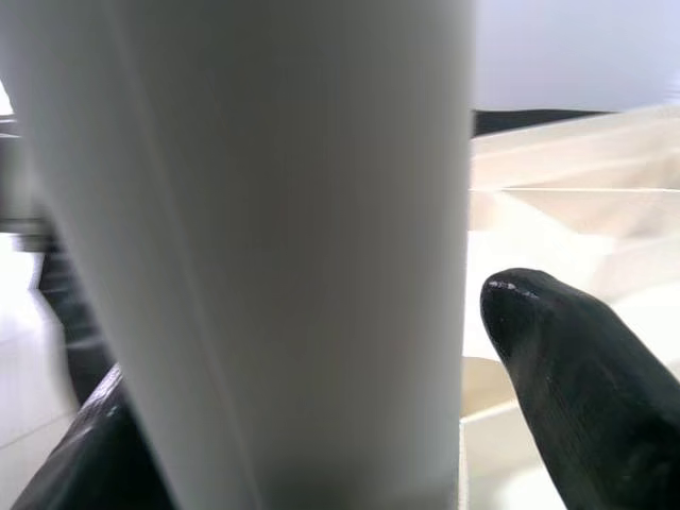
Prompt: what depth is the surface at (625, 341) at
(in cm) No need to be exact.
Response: Roughly 6 centimeters.

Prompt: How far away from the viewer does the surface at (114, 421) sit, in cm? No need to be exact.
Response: Roughly 6 centimeters.

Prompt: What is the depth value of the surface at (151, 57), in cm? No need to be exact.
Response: Roughly 4 centimeters.

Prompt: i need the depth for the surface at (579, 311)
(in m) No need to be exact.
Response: Roughly 0.07 meters.

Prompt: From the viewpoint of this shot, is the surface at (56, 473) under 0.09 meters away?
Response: Yep.

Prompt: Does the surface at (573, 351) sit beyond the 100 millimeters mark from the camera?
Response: Nope.

